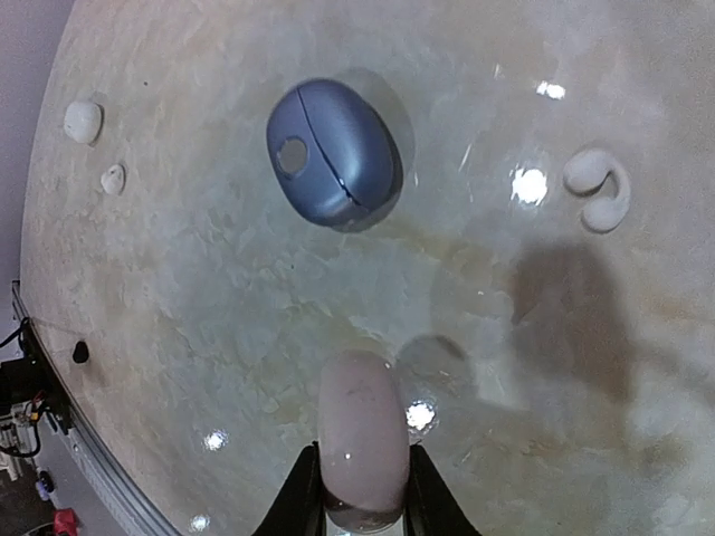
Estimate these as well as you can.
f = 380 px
Q: What distance separates the surface at (564, 67) from the camera?
A: Roughly 11.7 cm.
Q: What depth does the camera see the white earbud near (584, 171) at? Not visible? Then just say 'None'.
A: Roughly 11.1 cm.
Q: Point to the pale pink case, then give the depth in cm. Not visible? Then just say 'None'.
A: (358, 436), 7.6 cm
Q: Any idea how far the desk near (223, 335) is from the surface at (504, 357)? Not visible? Then just say 'None'.
A: Roughly 14.9 cm.
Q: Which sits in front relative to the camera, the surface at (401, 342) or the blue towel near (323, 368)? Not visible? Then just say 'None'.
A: None
Q: I'd like to know the distance between the blue case near (332, 153) and the surface at (311, 169). Not visible? Then just say 'None'.
A: Roughly 1.0 cm.
